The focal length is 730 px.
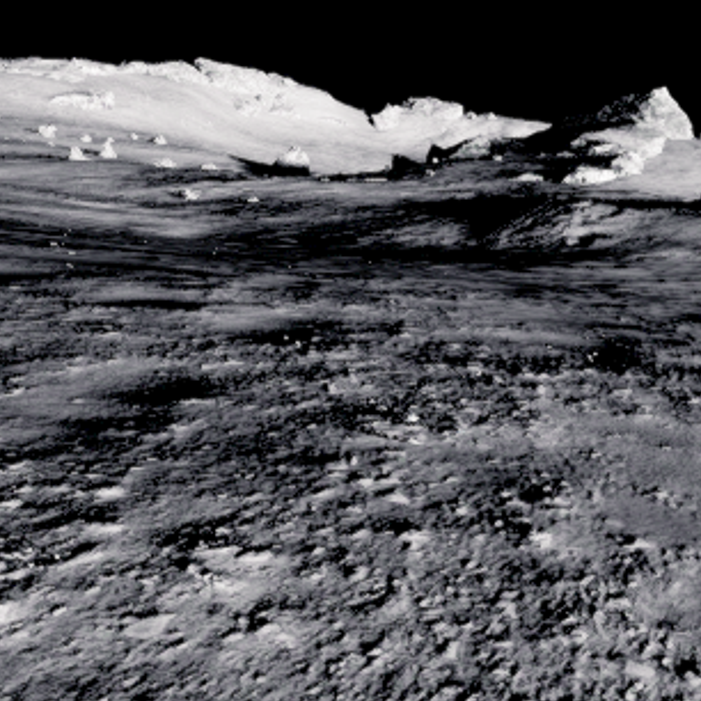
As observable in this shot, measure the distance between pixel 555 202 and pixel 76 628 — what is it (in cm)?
3051

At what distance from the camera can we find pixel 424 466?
8.01 feet

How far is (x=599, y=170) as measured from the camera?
5061 centimetres

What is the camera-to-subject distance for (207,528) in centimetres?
191

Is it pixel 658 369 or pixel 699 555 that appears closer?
pixel 699 555

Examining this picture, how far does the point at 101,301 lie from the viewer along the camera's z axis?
15.7 ft

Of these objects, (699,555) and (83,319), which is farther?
(83,319)

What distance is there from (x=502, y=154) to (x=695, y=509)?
7057 cm

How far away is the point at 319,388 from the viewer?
3273 millimetres

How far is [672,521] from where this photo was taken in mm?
2157

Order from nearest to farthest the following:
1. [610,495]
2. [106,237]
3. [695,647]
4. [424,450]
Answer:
[695,647] → [610,495] → [424,450] → [106,237]

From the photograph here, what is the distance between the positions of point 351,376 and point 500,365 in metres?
1.05

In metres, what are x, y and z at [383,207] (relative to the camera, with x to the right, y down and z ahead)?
(1.86, -7.50, 37.45)

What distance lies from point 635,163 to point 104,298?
2221 inches

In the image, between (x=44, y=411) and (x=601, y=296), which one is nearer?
(x=44, y=411)

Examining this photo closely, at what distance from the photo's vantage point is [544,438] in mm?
2852

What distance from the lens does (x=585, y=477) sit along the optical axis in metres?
2.46

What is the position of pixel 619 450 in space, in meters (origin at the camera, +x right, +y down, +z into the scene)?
(1.05, 0.38, 2.79)

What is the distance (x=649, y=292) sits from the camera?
1190cm

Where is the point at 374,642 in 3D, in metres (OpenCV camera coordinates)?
(0.06, 0.55, 1.51)

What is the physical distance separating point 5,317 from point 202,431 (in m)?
1.95

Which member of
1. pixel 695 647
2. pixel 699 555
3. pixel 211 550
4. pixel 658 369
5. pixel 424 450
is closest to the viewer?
pixel 695 647

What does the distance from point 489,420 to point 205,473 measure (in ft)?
4.12
